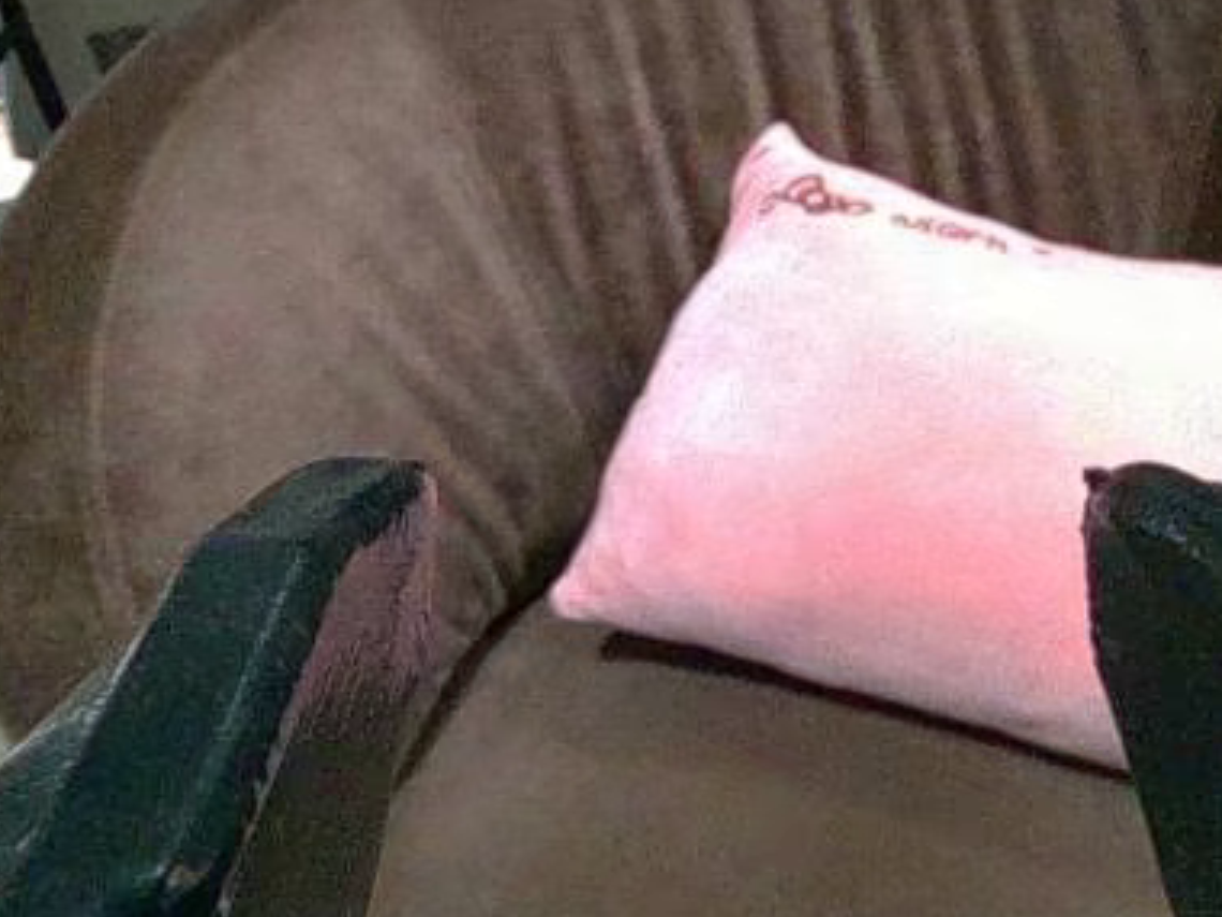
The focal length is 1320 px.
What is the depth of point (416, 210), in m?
0.643
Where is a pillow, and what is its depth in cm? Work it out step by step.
Pixel: (892, 381)
Opposite edges: (1011, 732), (1120, 258)
Size in pixels = √((1120 - 1011)² + (732 - 258)²) = 486 px
Real size ≈ 21.6 cm
Distance = focal length · real size / size in pixels = 1320 · 21.6 / 486 = 58.7 cm
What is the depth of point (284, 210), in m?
0.599
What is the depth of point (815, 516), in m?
0.555
